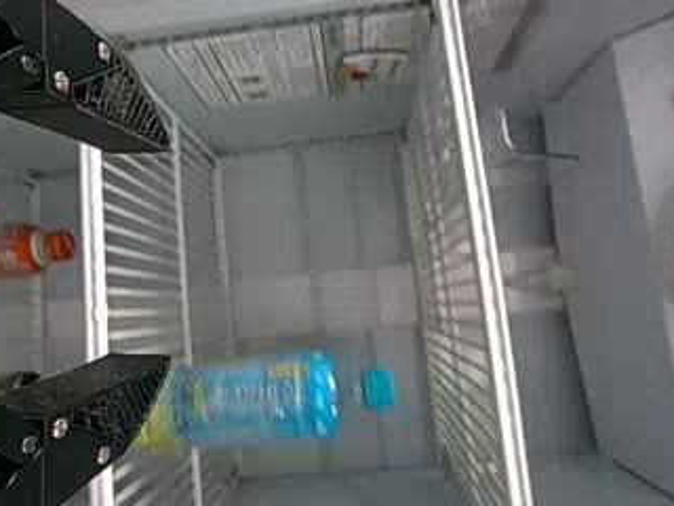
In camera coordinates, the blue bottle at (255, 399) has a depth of 0.34 m.
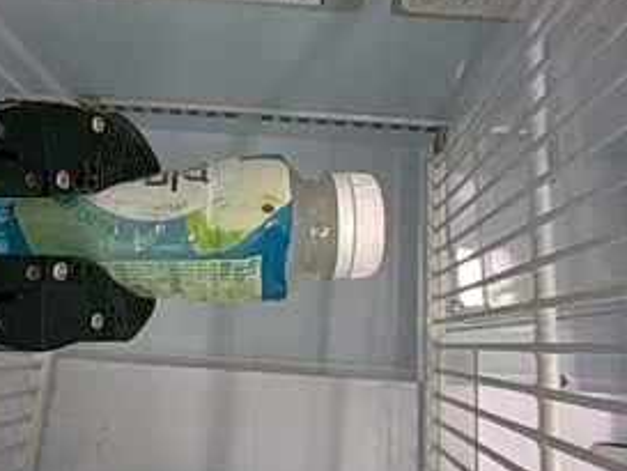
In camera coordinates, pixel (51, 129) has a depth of 0.13 m.
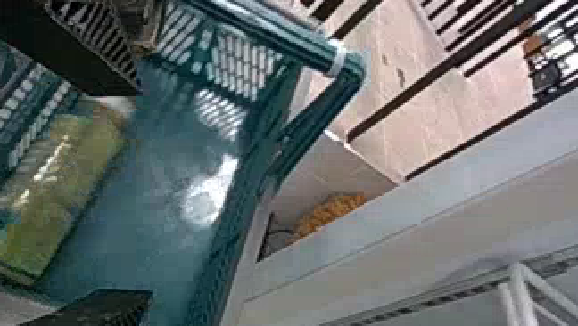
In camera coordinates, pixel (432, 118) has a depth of 1.84 m.
